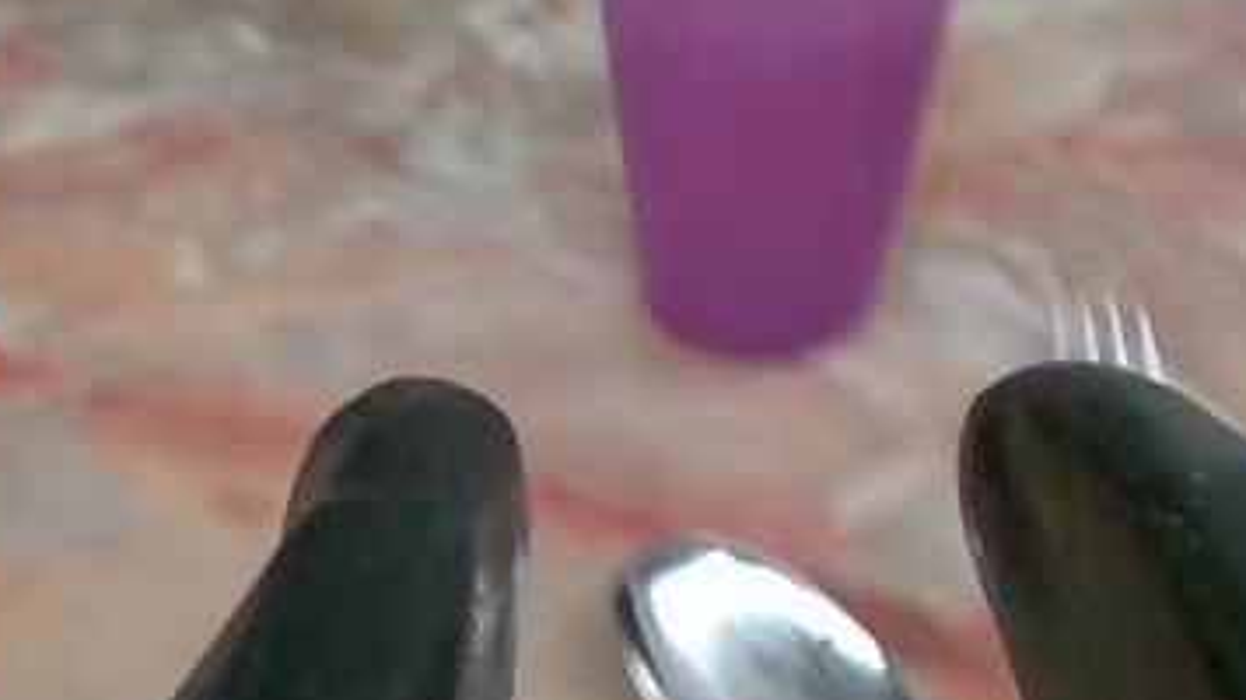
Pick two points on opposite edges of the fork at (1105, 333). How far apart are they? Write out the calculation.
True span ≈ 2.6 cm
Opposite edges: (1048, 320), (1160, 347)
Span in pixels = √((1160 − 1048)² + (347 − 320)²) = 115 px
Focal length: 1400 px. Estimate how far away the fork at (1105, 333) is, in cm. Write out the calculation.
Depth = focal length × true span / span in pixels = 1400 × 2.6 / 115 = 31.7 cm
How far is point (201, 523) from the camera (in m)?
0.28
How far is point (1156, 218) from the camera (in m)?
0.37
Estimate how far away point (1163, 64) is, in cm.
45.5
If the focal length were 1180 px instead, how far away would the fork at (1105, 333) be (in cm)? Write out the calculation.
Depth = focal length × true span / span in pixels = 1180 × 2.6 / 115 = 26.7 cm
